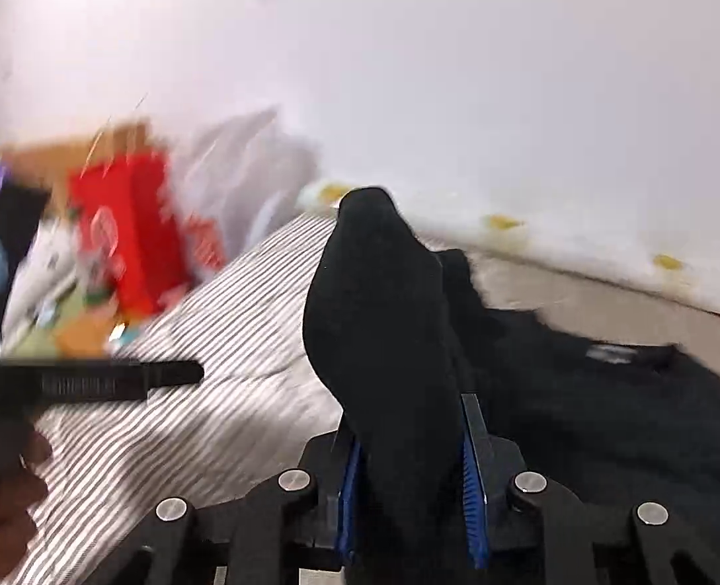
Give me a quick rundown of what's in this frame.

A black gripper with blue pads is holding up a bunched piece of black fabric, with more black clothing lying to the right. Underneath is a striped cloth, and at left a hand is by a dark rod-like tool. A red bag and other clutter sit in the blurry background against a white wall.

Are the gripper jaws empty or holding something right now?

They're holding a piece of fabric.

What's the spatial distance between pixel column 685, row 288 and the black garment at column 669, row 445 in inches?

11.3

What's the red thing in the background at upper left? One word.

Bag

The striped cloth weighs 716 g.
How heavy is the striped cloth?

The striped cloth weighs 716 g.

